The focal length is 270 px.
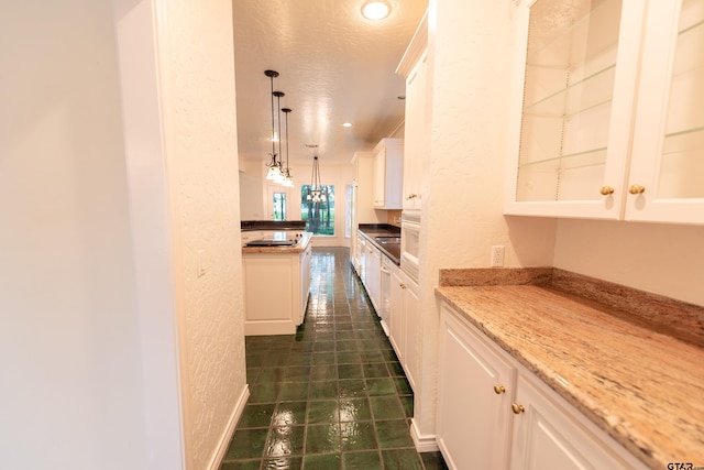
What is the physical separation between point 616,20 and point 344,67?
2141 mm

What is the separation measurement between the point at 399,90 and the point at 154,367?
339cm

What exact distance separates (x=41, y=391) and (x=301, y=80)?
3120 mm

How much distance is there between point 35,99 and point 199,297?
103 cm

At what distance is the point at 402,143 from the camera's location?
4.11 m

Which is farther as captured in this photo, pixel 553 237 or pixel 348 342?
pixel 348 342

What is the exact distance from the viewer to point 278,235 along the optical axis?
4363mm

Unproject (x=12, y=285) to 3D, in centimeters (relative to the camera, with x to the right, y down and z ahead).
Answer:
(-148, 22, 117)

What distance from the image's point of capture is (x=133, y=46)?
898mm

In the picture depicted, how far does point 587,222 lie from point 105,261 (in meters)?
2.22

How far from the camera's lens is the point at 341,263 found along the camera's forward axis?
6.31m

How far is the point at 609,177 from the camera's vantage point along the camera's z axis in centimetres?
92

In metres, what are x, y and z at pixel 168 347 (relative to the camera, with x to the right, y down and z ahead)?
(-0.69, 0.42, 1.01)

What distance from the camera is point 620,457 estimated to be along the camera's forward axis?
1.83ft

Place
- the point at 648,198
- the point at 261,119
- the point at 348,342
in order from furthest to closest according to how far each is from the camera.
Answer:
1. the point at 261,119
2. the point at 348,342
3. the point at 648,198

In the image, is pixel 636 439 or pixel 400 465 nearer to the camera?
pixel 636 439

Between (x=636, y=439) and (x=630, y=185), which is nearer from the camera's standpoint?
(x=636, y=439)

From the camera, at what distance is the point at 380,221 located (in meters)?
5.57

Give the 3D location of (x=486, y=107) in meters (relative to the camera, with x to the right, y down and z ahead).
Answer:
(0.69, -0.65, 1.37)

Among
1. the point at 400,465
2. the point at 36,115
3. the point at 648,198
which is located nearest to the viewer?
the point at 648,198

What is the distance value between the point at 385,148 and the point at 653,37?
3518 mm

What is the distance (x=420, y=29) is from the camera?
59.9 inches

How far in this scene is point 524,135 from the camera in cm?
135
